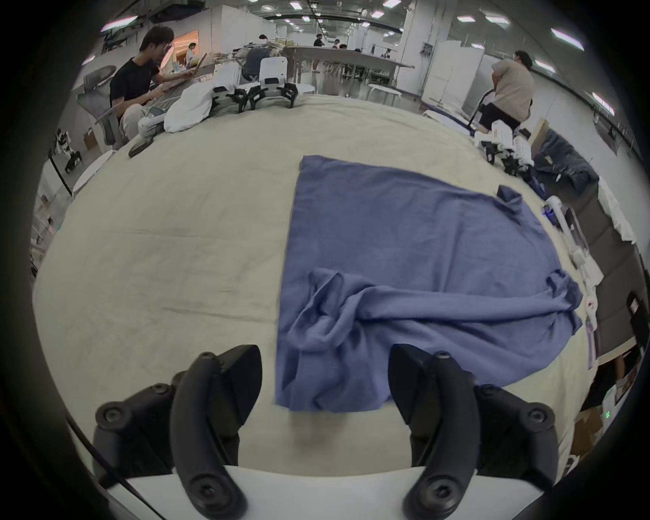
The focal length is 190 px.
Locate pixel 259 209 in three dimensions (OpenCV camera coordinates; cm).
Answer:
(-7.7, -5.9, 21.1)

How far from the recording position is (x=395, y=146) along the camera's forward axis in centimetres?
35.2

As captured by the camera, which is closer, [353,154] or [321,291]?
[321,291]

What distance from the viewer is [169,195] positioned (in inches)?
8.59

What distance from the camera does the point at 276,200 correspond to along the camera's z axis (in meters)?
0.221

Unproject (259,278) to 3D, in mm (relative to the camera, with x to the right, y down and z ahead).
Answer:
(-60, 16, 167)

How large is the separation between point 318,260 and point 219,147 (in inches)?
12.57

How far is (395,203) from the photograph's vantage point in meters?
0.239

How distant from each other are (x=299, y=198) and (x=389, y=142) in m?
0.289

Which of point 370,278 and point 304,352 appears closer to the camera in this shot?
point 304,352

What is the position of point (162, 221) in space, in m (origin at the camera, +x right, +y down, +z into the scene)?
(-0.216, -0.051, 0.191)

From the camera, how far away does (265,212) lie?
0.210m

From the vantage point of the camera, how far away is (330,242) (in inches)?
7.65

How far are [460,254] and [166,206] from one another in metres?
0.407

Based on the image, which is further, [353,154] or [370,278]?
[353,154]

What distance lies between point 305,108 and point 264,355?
2.024ft

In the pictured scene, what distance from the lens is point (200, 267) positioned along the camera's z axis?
165 millimetres

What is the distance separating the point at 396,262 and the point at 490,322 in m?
0.135

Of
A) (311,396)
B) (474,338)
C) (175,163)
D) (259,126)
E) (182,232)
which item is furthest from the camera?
(259,126)

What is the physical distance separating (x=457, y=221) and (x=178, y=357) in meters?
0.375

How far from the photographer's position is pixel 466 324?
15.4cm

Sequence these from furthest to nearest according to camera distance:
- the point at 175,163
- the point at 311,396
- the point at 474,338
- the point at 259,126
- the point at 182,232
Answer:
the point at 259,126, the point at 175,163, the point at 182,232, the point at 474,338, the point at 311,396

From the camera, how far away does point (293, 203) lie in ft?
0.714
